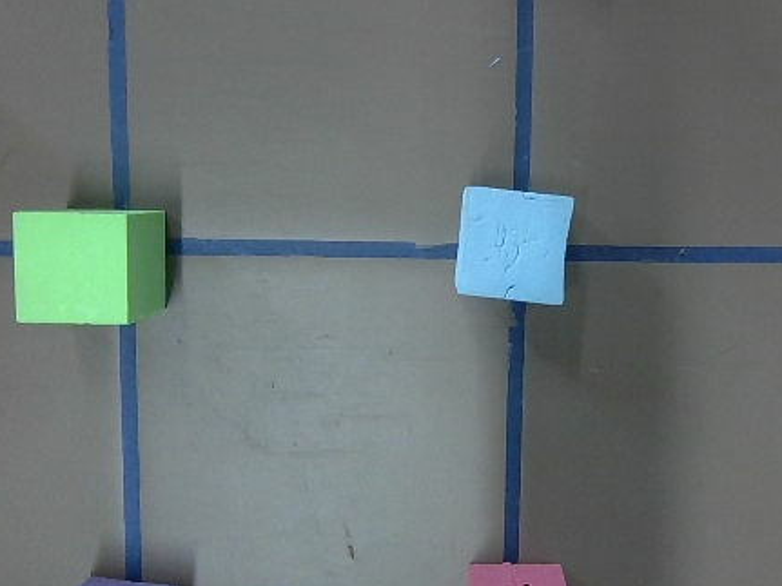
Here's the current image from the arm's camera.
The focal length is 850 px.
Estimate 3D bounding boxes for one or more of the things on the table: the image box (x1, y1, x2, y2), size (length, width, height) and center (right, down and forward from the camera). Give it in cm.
- green block: [13, 210, 167, 325], [6.6, 6.1, 5.8], [-16.6, -1.9, 50.7] cm

